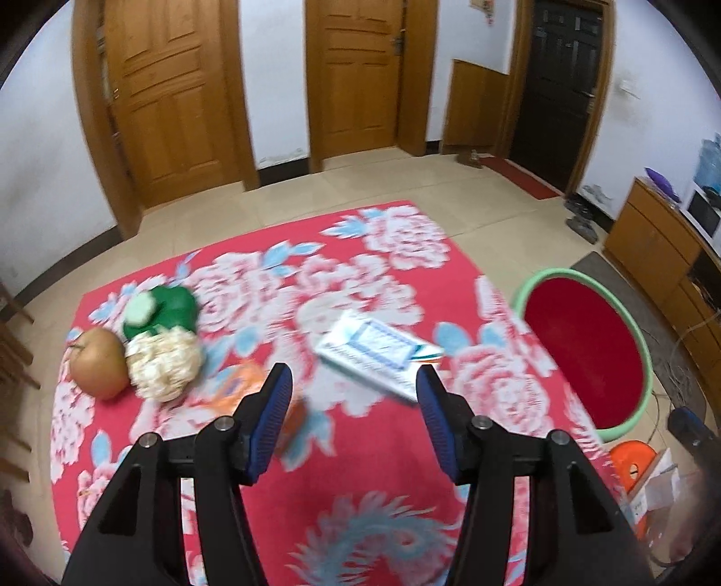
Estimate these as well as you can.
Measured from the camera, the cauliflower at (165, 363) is 17.4cm away.
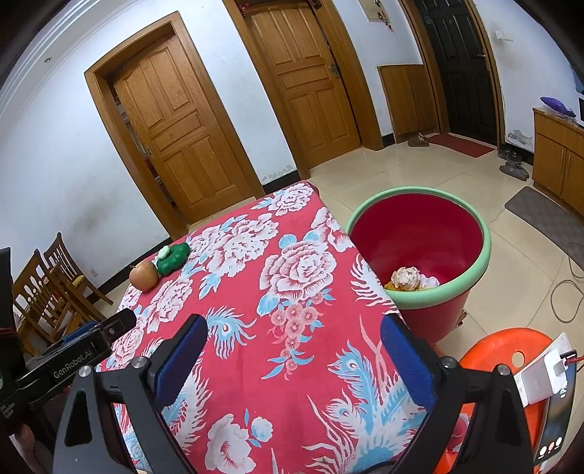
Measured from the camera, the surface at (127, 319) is 14.9cm away.
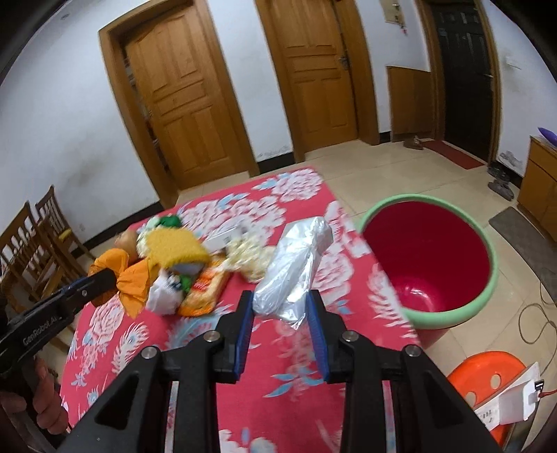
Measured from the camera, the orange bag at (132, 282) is 15.2cm away.
